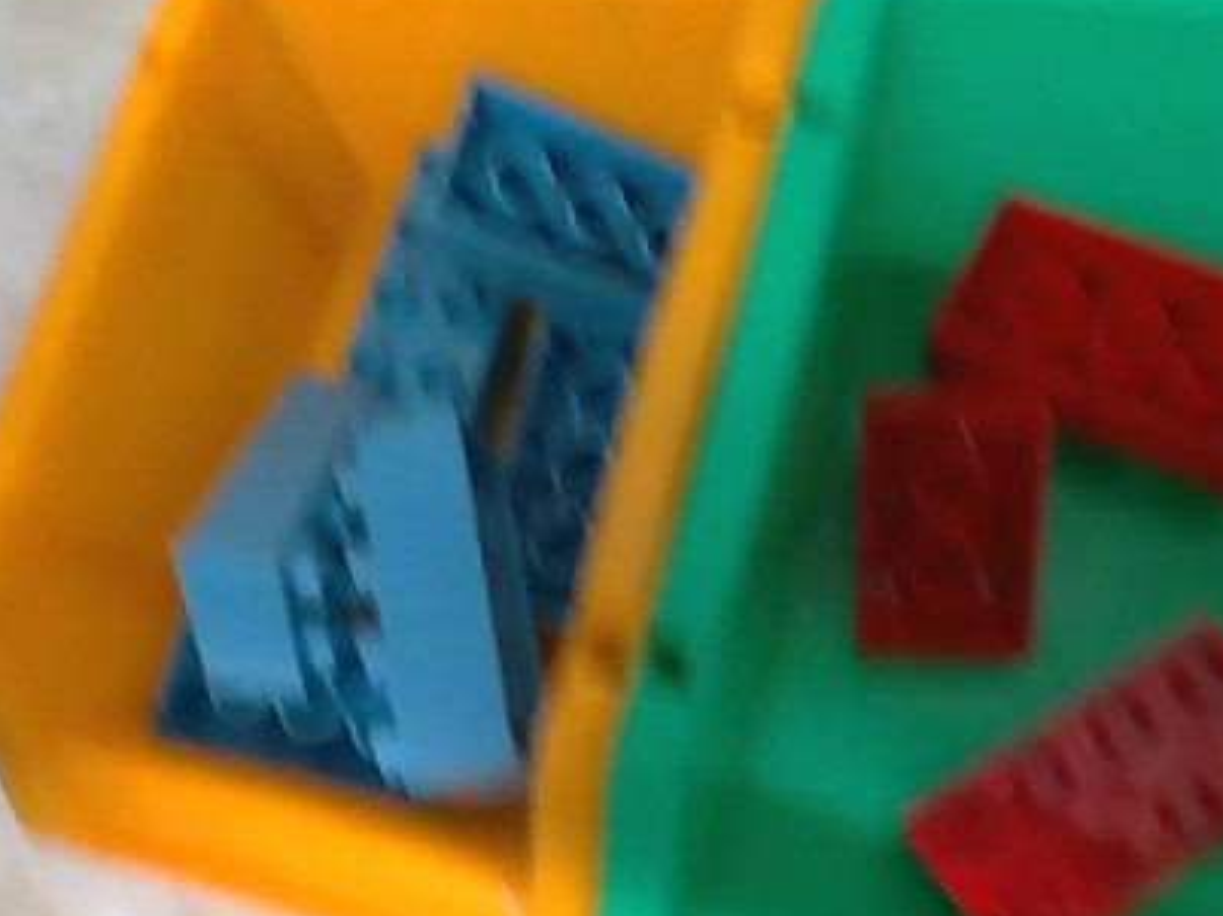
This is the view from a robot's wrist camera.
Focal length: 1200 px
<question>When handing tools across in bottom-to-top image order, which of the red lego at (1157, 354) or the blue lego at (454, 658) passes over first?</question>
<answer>the blue lego</answer>
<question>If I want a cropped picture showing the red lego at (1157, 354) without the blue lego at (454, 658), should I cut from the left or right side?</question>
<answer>left</answer>
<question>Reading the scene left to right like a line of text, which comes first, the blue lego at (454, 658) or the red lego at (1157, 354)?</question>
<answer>the blue lego</answer>
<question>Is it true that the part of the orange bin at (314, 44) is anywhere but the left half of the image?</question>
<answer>no</answer>
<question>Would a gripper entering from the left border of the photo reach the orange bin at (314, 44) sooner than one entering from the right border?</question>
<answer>yes</answer>
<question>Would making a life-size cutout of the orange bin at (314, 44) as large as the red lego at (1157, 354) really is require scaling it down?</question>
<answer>yes</answer>
